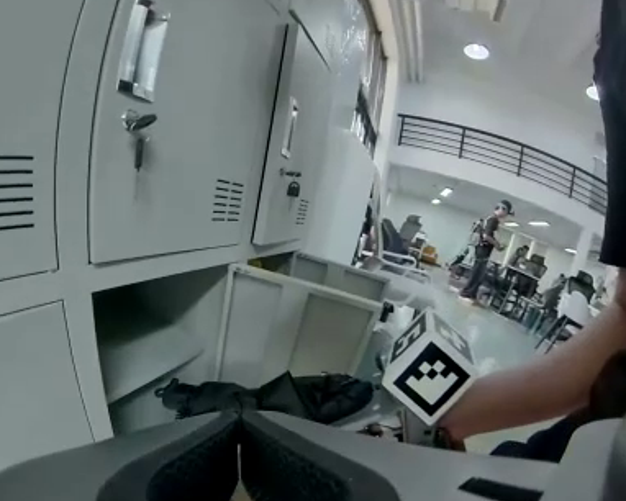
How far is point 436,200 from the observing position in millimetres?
6573

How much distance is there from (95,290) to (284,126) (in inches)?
15.75

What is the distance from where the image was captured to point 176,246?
280 mm

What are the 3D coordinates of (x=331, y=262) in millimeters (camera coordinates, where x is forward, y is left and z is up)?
(665, -50, -31)

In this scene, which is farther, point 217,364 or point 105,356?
point 217,364

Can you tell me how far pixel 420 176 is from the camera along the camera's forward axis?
6.63 metres

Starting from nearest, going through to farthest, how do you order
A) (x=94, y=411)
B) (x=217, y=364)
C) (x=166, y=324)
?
(x=94, y=411)
(x=217, y=364)
(x=166, y=324)

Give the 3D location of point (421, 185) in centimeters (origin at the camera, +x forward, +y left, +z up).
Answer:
(664.3, -285.5, 170.4)

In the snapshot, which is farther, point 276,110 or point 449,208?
point 449,208

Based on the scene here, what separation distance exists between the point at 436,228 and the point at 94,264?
7.31 meters

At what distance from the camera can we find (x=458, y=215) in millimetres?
6384

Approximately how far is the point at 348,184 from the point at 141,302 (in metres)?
0.72

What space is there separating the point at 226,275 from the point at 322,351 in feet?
0.73

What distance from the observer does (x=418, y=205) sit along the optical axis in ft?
22.06

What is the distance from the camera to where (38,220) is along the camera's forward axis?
0.405 ft

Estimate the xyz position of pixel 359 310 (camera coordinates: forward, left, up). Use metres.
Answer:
(0.397, -0.076, -0.093)

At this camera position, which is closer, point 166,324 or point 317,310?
point 317,310

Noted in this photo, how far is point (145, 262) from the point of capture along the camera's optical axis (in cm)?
24.0

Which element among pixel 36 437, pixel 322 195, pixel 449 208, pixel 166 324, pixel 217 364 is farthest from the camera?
pixel 449 208

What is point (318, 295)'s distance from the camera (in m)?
0.40

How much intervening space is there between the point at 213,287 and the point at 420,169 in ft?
23.72

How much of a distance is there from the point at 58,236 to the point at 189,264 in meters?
0.18

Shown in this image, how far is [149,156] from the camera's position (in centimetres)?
21.8
